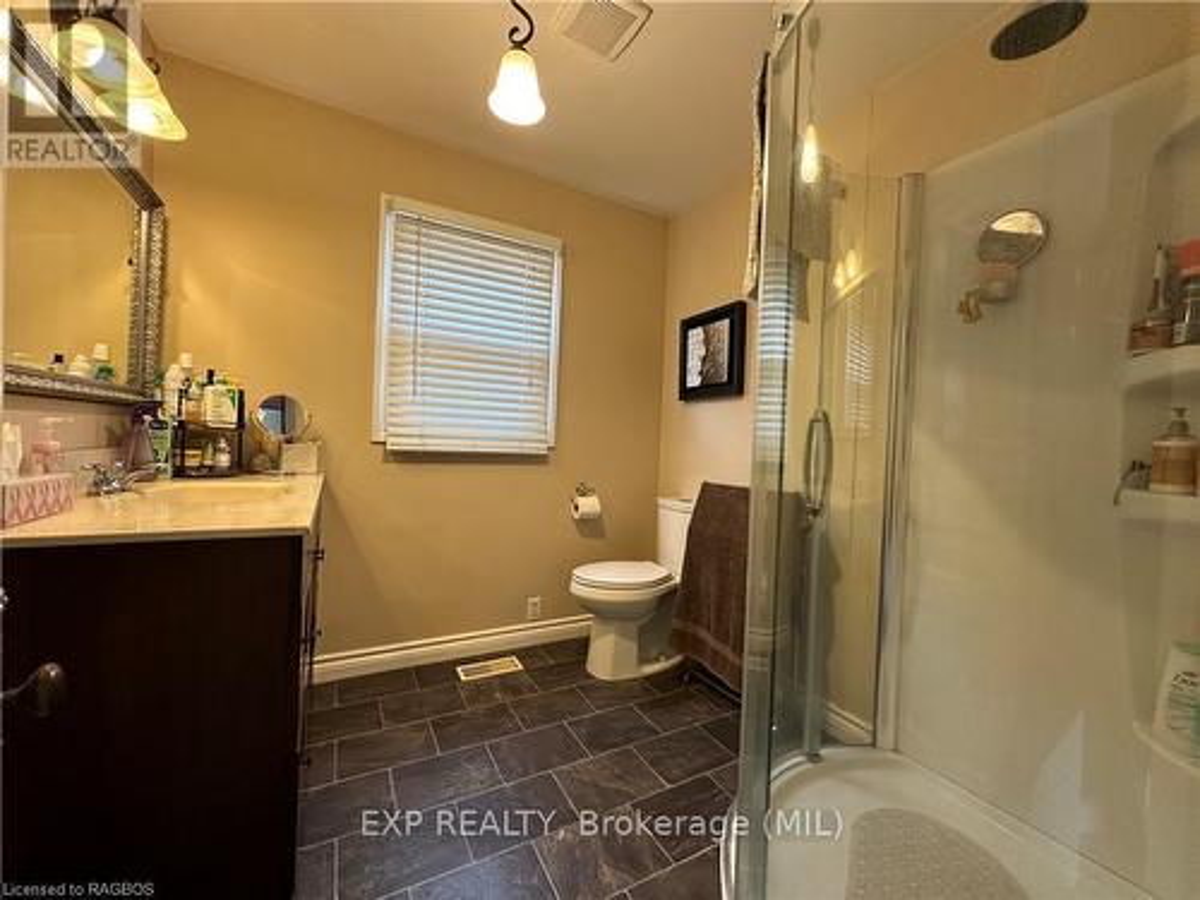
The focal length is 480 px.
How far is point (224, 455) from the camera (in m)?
1.672
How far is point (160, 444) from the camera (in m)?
1.523
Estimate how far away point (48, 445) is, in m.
1.054
